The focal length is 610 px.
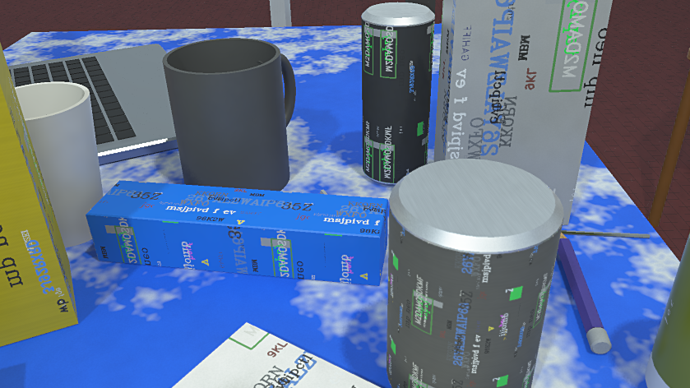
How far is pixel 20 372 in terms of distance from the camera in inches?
12.89

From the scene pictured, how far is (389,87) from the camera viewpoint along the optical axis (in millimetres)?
444

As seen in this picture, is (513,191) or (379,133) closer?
(513,191)

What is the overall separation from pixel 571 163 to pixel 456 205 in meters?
0.189

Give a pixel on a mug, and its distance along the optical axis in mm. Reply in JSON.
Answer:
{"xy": [231, 112], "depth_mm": 431}

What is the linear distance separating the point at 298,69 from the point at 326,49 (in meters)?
0.082

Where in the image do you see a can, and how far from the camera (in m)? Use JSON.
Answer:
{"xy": [469, 280], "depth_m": 0.241}

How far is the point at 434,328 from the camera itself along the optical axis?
10.24 inches

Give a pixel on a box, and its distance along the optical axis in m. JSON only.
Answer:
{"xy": [243, 231], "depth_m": 0.378}

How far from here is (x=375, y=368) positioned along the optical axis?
0.324m

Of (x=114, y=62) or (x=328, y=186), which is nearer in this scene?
(x=328, y=186)

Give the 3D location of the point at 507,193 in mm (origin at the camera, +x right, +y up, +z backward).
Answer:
(70, 0, -262)

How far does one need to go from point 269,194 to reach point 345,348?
0.122m

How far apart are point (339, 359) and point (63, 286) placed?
0.524 feet

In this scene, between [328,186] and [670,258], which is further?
[328,186]

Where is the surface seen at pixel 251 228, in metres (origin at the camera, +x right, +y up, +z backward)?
(-0.058, -0.021, -0.375)

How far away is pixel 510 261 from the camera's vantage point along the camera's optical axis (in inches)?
9.31

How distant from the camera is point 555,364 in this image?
323 millimetres

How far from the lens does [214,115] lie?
1.413ft

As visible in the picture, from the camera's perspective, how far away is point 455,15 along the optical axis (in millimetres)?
356
